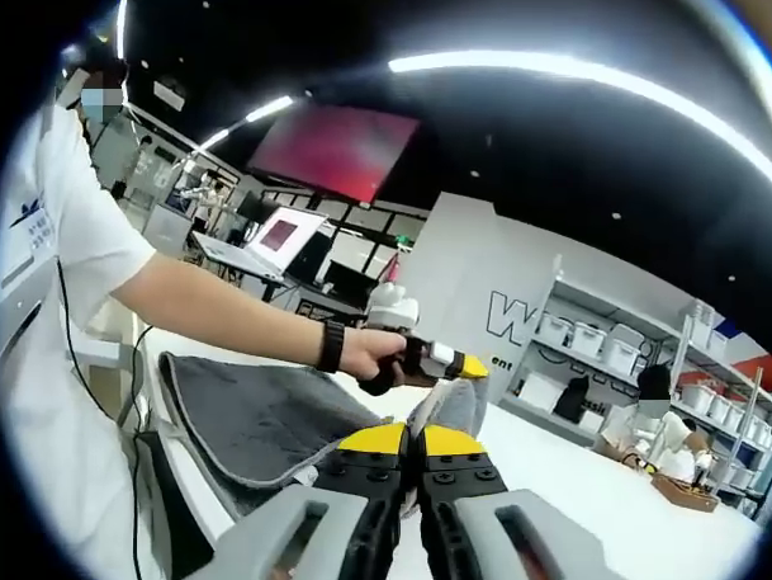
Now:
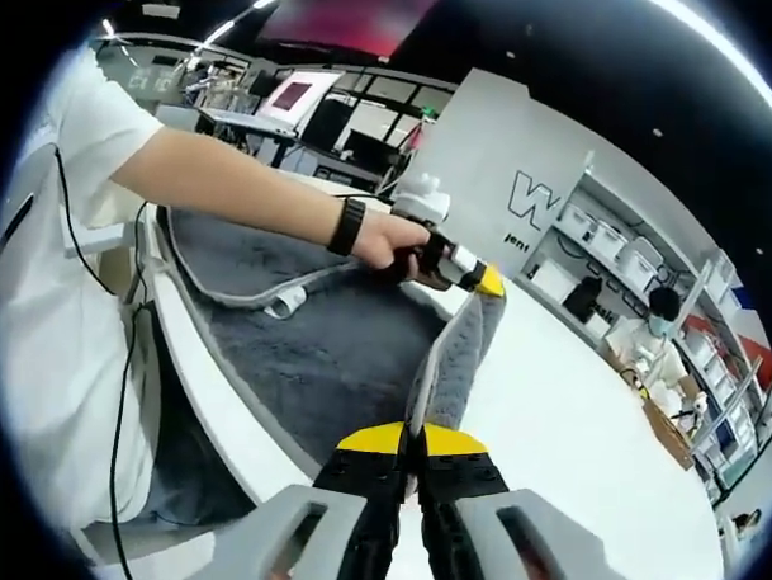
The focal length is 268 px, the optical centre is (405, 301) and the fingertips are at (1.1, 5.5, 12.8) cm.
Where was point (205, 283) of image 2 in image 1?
[224, 462]
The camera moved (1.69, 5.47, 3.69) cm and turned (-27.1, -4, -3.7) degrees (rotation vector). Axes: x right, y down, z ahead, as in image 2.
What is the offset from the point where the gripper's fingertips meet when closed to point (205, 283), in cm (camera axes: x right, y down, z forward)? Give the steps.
Match in image 1: (224, 462)
Lens distortion: too large to triangulate
Depth ~ 18.1 cm
Right of the camera ~ -16.9 cm
Down from the camera ~ -1.5 cm
Offset = (right, down, depth) - fingertips = (-16.9, -1.5, 18.1) - (1.1, 5.5, 12.8) = (-18.0, -7.0, 5.3) cm
If I closed now, would that point be between the fingertips? no
